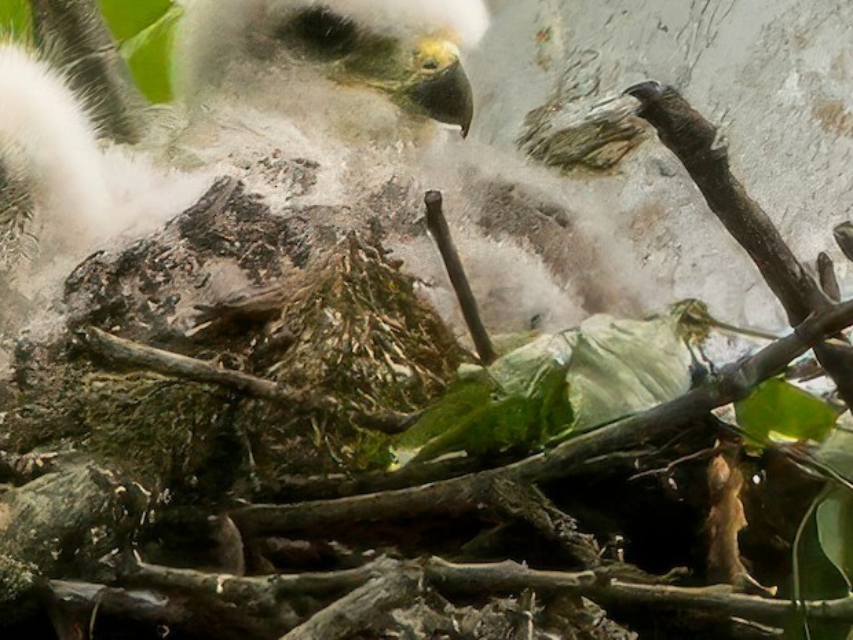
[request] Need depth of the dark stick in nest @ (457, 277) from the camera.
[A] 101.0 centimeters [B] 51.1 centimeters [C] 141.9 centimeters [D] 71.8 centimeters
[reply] B
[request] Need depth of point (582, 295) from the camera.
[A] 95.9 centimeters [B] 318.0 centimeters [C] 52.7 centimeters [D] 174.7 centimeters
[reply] C
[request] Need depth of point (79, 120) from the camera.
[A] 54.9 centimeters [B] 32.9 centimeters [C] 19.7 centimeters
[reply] A
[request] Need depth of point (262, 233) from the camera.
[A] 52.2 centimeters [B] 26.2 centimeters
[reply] A
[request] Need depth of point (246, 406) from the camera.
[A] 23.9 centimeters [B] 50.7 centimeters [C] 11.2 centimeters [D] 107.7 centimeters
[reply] B
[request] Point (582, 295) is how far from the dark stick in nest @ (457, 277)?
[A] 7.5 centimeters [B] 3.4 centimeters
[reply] B
